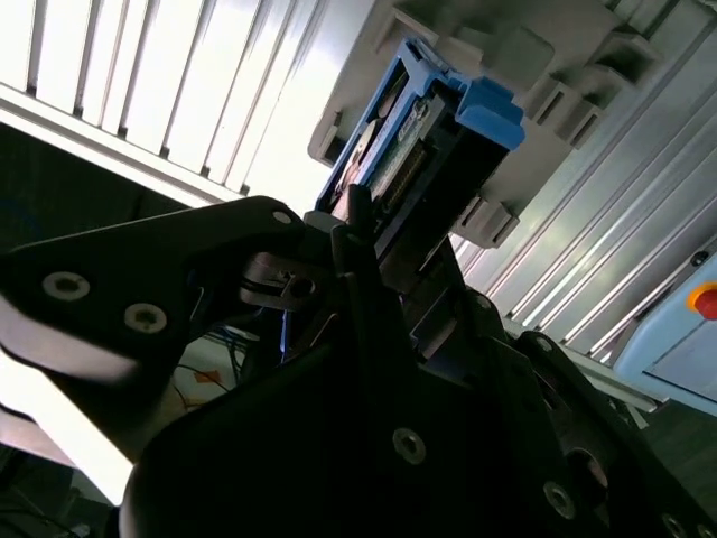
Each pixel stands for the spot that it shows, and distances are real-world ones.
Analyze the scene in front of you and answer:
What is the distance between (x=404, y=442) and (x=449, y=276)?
7.5 cm

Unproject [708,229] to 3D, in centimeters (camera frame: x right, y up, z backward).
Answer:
(34.9, 3.7, -43.6)

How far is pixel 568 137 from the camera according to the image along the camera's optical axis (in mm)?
365

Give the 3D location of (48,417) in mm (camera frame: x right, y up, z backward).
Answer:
(-51, -25, -72)

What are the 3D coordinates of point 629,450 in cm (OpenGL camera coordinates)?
(5.8, -3.9, -9.4)

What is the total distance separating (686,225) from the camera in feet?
1.426

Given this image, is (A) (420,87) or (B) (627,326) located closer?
(A) (420,87)

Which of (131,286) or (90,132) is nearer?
(131,286)

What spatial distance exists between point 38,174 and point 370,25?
1.352 meters

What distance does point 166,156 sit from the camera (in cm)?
41.6

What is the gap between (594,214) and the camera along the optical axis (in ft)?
1.414

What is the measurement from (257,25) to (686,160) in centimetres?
39.7

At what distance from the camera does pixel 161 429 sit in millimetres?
69

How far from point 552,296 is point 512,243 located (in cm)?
8.5

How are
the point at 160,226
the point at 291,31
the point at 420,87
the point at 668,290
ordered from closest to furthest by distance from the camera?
the point at 160,226 < the point at 420,87 < the point at 291,31 < the point at 668,290

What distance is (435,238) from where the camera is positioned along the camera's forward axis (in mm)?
140

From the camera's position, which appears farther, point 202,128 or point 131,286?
point 202,128

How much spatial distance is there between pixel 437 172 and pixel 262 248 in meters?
0.057

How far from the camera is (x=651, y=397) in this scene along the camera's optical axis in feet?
1.823

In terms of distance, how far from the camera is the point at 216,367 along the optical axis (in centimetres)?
148.4

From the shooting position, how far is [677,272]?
0.465 meters

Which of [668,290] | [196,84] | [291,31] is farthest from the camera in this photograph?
[668,290]

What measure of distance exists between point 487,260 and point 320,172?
194mm
